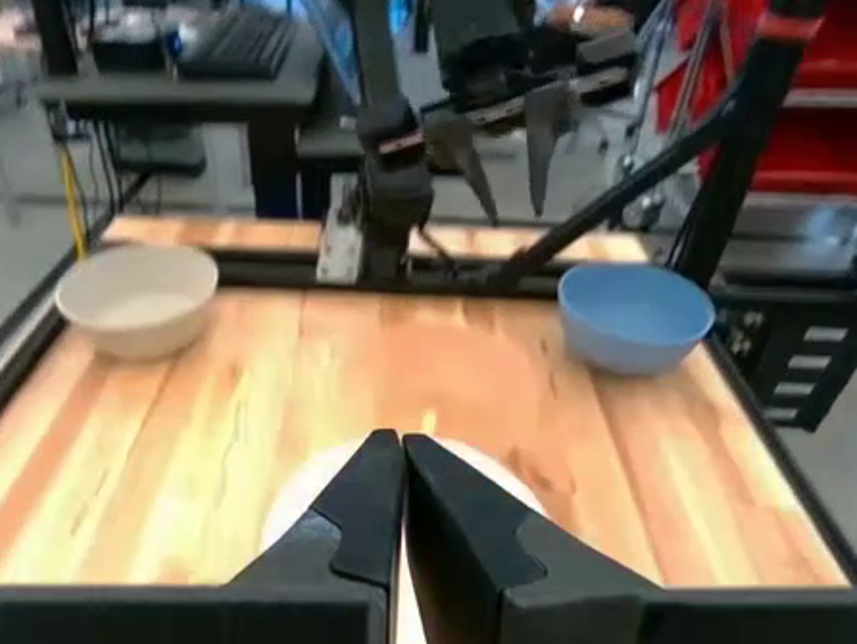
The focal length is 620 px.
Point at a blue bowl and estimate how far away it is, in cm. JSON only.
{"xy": [635, 308], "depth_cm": 68.6}
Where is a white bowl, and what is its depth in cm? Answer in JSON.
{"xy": [135, 295], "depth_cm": 72.5}
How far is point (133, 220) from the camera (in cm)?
92.4
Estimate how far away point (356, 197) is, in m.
0.716
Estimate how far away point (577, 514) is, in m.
0.513
